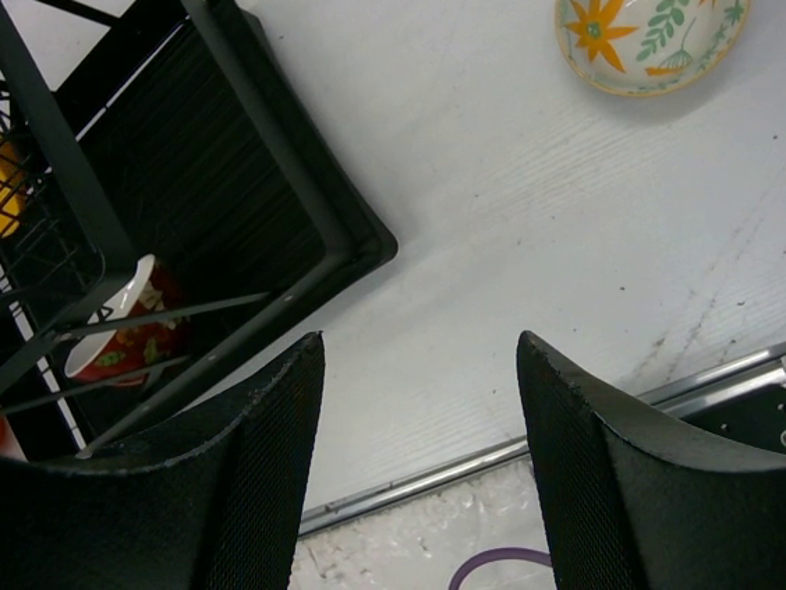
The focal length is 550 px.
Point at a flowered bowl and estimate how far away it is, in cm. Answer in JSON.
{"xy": [652, 4], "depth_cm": 39.5}
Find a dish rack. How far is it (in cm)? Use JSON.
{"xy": [179, 151], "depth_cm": 54.2}
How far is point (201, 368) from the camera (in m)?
0.47
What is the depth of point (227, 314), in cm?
51.4
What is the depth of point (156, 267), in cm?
44.7
